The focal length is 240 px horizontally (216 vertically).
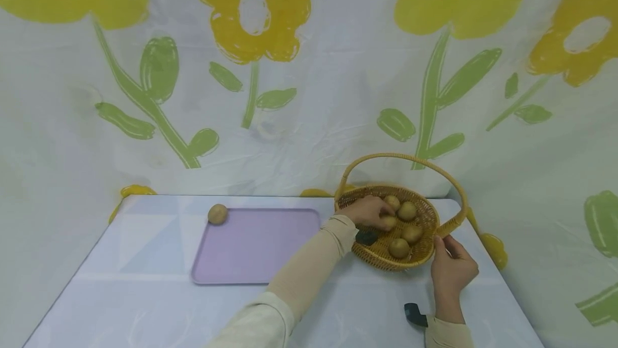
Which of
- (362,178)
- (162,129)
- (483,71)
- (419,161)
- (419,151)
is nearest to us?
(419,161)

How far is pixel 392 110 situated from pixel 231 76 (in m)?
0.351

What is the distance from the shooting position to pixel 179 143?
0.570 meters

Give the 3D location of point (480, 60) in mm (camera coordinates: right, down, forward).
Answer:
(339, -248, 468)

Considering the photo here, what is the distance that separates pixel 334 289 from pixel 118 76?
64.4 cm

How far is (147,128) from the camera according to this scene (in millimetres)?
538

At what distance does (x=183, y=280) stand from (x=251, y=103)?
1.485 ft

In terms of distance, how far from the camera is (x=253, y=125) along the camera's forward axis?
21.84 inches

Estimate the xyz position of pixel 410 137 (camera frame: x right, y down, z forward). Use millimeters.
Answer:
(249, -99, 581)

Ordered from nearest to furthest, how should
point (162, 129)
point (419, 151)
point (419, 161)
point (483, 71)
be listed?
1. point (419, 161)
2. point (483, 71)
3. point (162, 129)
4. point (419, 151)

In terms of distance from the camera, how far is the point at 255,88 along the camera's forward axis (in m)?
0.488

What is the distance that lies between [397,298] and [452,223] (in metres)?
0.215

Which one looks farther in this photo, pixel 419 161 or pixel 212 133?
pixel 212 133

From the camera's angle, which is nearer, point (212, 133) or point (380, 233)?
point (212, 133)

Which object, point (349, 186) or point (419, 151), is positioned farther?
point (349, 186)

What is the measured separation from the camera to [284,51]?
43.4 centimetres

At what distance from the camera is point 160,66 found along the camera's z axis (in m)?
0.447

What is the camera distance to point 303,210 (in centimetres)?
69.5

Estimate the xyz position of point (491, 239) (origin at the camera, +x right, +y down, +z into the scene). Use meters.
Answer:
(0.476, 0.189, 0.618)

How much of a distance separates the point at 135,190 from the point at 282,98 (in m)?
0.530

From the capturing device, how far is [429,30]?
423 mm

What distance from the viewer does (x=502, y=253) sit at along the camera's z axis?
1.945ft

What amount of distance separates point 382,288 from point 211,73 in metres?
0.619
